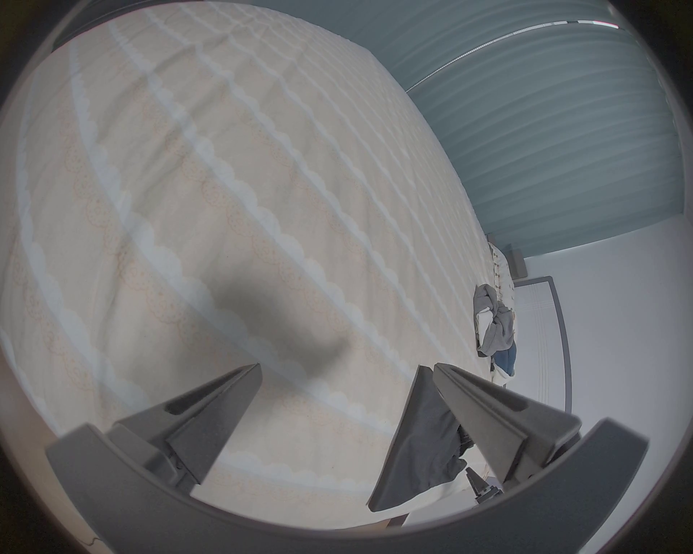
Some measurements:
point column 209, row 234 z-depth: 4.3 in
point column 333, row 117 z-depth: 8.9 in
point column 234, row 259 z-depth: 4.7 in
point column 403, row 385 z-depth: 8.4 in
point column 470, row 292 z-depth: 20.1 in
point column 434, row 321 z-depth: 11.7 in
